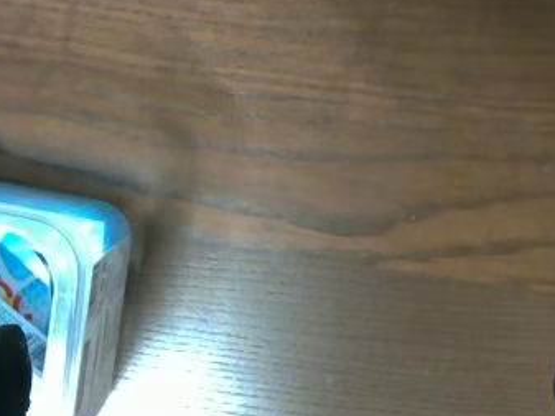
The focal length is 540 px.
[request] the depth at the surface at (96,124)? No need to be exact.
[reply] 27 cm
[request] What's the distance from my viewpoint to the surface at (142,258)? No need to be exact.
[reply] 27 cm
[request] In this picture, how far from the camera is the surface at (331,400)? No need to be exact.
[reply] 28 cm
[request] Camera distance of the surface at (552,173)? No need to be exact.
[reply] 26 cm
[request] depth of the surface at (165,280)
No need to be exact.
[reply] 28 cm
